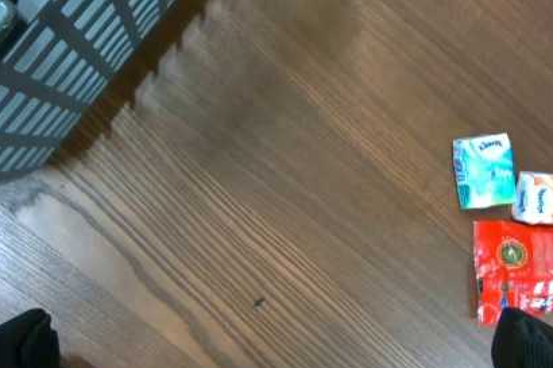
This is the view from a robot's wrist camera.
what's the x/y/z offset of the teal pack from the fingertips in cm? camera axes: x right, y down, z forward
(20.9, -6.0, 34.2)

